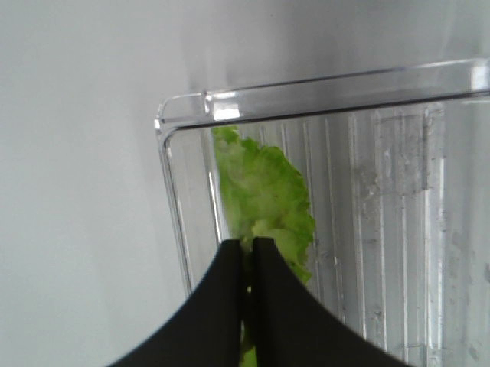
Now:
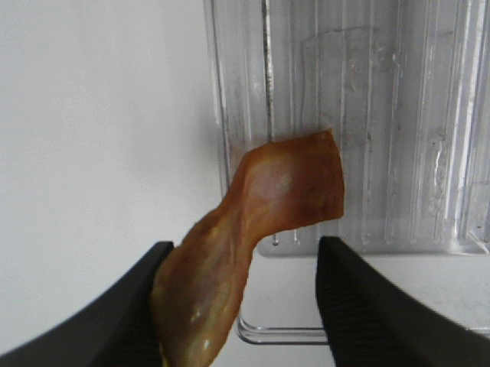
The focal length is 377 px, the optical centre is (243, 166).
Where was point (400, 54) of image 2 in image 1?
[338, 256]
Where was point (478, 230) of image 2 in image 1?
out of view
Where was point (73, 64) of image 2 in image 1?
[88, 269]
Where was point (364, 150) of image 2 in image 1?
hidden
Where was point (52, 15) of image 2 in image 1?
[71, 236]
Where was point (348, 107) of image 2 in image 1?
hidden
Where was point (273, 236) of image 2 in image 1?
out of view
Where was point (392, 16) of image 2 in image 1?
[328, 231]
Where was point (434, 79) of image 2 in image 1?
[366, 273]
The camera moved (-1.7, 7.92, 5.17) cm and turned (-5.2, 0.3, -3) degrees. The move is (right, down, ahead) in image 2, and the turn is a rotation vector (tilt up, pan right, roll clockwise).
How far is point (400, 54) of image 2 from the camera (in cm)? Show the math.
Same point in image 1: (338, 256)
Lens distortion: small
With the camera's turn undone = (338, 256) rotated by (5.2, -0.3, 3) degrees = (330, 225)
Shift in y = 225 - 54 = 171 px
Pixels from centre = 225 - 166 = 59 px
Depth = (focal length * move down - pixels from centre * move ahead) / shift = (377 * 7.92 - 59 * 5.17) / 171 = (2985.84 - 305.03) / 171 = 2680.81 / 171 = 15.7 cm
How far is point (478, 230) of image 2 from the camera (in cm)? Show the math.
Same point in image 1: out of view, so can't triangulate
Depth by eye ~ 18.0 cm
